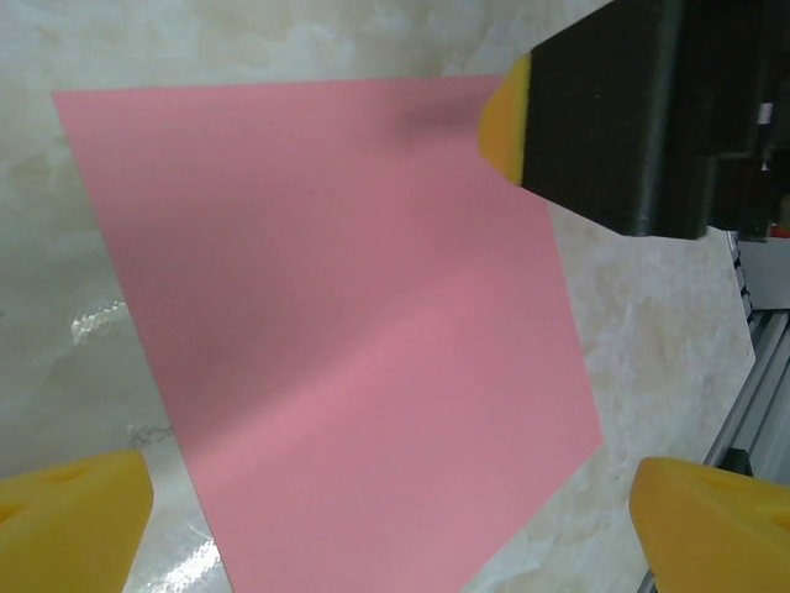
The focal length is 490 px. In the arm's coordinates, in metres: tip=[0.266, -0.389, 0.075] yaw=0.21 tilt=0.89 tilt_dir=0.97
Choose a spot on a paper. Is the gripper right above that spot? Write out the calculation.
Paper: at (347, 297)
Where the gripper would land: (254, 438)
Error right in the picture: about 0.031 m
Error up in the picture: about 0.043 m
Picture right, in the arm's axes = (cos(yaw), sin(yaw)) = (cos(0.21), sin(0.21)) = (0.978, 0.208)
Picture up, in the arm's axes = (-sin(yaw), cos(yaw)) = (-0.208, 0.978)
Move = error right * picture right + error up * picture up = 0.031 * (0.978, 0.208) + 0.043 * (-0.208, 0.978) = (0.021, 0.049) m
New position = tip + move = (0.266, -0.389) + (0.021, 0.049) = (0.287, -0.340) m
Distance to move = sqrt(0.021^2 + 0.049^2) = 0.053 m
Lined up (within 0.02 m)? 0.053 >= 0.02, so no
